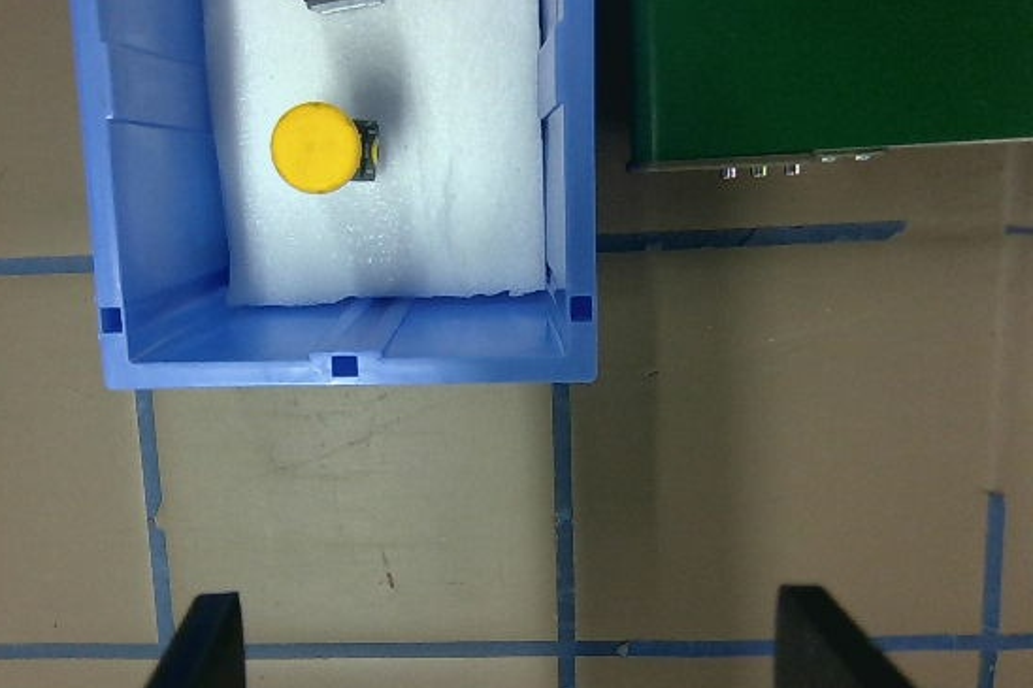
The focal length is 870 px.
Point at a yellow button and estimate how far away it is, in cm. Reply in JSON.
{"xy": [313, 140], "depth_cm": 36.7}
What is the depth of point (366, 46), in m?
0.44
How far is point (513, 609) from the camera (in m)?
0.51
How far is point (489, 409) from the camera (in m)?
0.49
